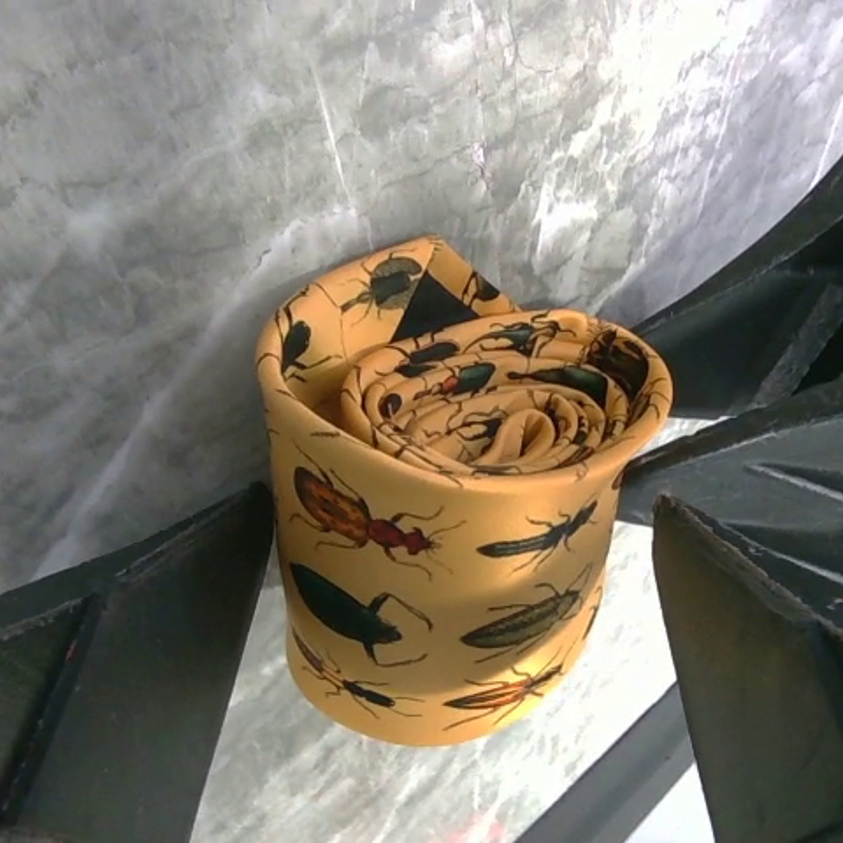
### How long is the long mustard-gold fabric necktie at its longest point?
0.100 meters

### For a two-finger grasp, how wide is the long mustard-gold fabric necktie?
0.068 meters

